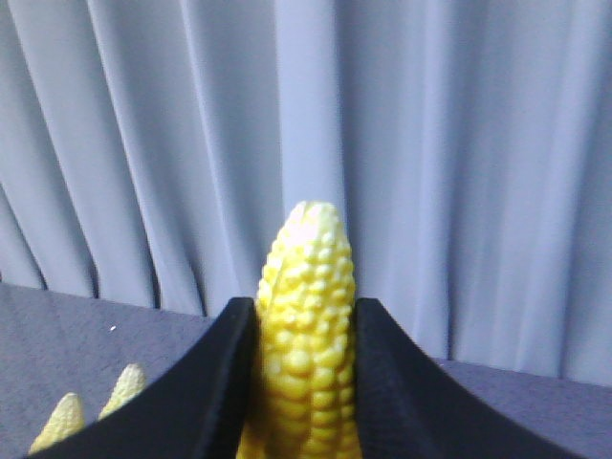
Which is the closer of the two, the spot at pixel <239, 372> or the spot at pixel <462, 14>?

The spot at pixel <239, 372>.

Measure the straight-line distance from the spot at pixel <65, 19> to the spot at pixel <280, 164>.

~32.7 cm.

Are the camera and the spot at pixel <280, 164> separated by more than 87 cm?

No.

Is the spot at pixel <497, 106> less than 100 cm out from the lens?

Yes.

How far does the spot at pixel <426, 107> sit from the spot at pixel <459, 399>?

~44.4 cm.

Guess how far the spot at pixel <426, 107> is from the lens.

~48.5 cm.

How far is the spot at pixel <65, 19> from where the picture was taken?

~60.2 cm.

